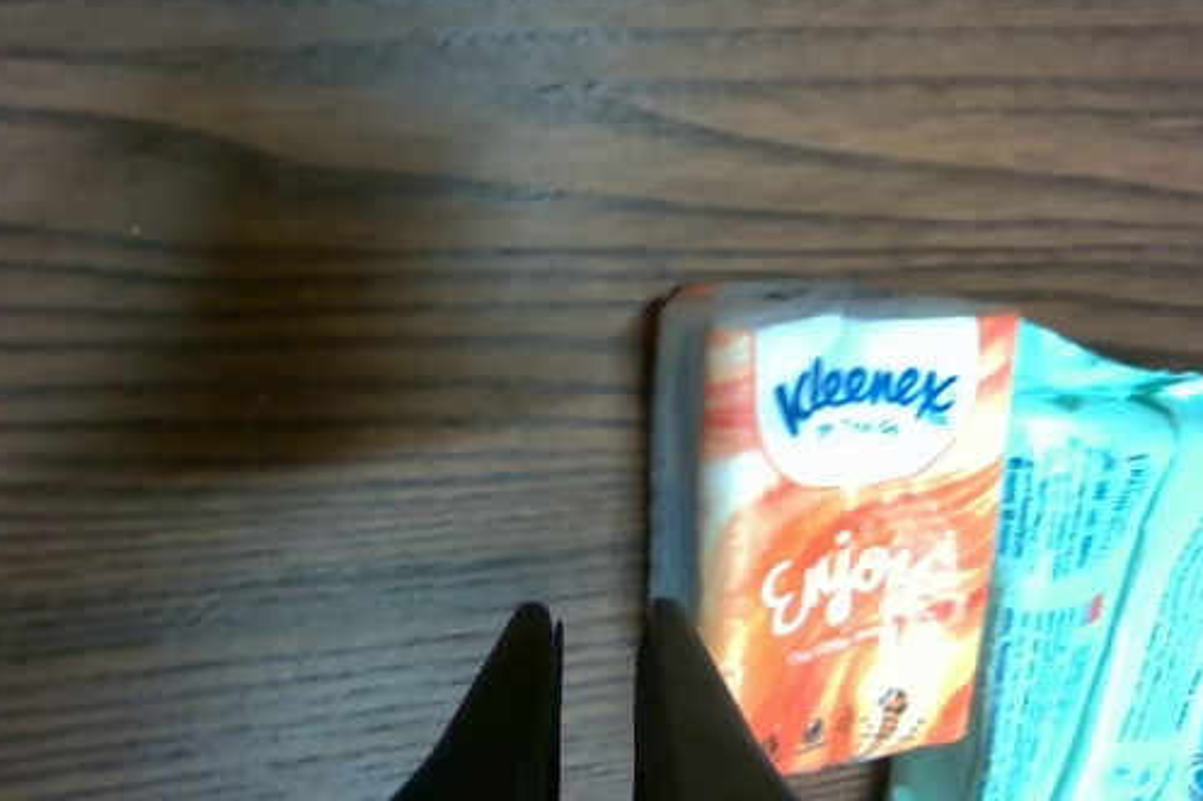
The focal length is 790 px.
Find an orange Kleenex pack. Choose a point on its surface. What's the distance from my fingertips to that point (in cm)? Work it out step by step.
Where the fingertips would meet: at (582, 645), depth ≈ 9.5 cm
Orange Kleenex pack: at (833, 390), depth ≈ 11.1 cm
Forward = object depth − fingertip depth = 11.1 − 9.5 = 1.6 cm
Right of the fingertips ≈ 3.5 cm
Down from the fingertips ≈ -3.0 cm
Straight-line distance = √(forward² + right² + down²) = √(1.6² + 3.5² + (-3.0)²) = 4.9 cm
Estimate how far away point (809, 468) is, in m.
0.11
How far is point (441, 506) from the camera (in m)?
0.12
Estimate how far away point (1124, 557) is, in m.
0.14
